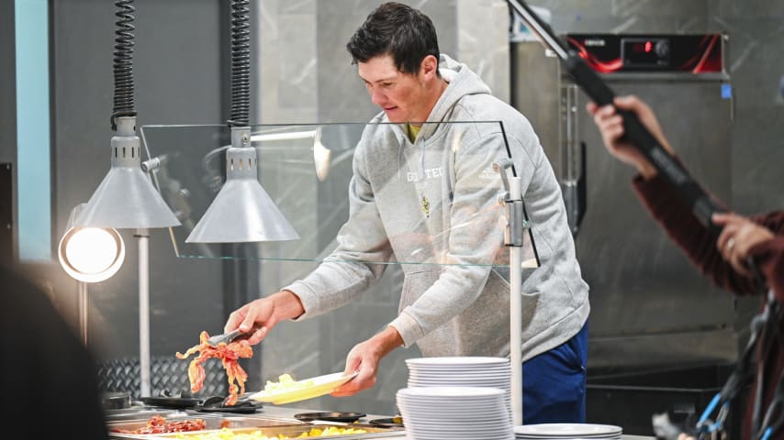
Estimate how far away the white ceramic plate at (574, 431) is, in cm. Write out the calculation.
Endpoints: (514, 431), (622, 431)
Actual size ≈ 20.4 cm
Size in the image = 622 - 514 = 108 px
Focal length ≈ 2420 px
Distance from the camera = focal length · actual size / size in the image = 2420 · 20.4 / 108 = 457.1 cm
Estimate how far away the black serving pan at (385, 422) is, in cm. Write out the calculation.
Endpoints: (368, 423), (402, 421)
Actual size ≈ 8.1 cm
Size in the image = √((402 - 368)² + (423 - 421)²) = 34 px
Distance from the camera = focal length · actual size / size in the image = 2420 · 8.1 / 34 = 576.5 cm
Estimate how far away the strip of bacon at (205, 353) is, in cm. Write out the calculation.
Endpoints: (175, 356), (252, 356)
Actual size ≈ 19.1 cm
Size in the image = 252 - 175 = 77 px
Distance from the camera = focal length · actual size / size in the image = 2420 · 19.1 / 77 = 600.3 cm
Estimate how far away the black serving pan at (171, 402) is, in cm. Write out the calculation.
Endpoints: (140, 399), (200, 402)
Actual size ≈ 15.9 cm
Size in the image = √((200 - 140)² + (402 - 399)²) = 60 px
Distance from the camera = focal length · actual size / size in the image = 2420 · 15.9 / 60 = 641.3 cm
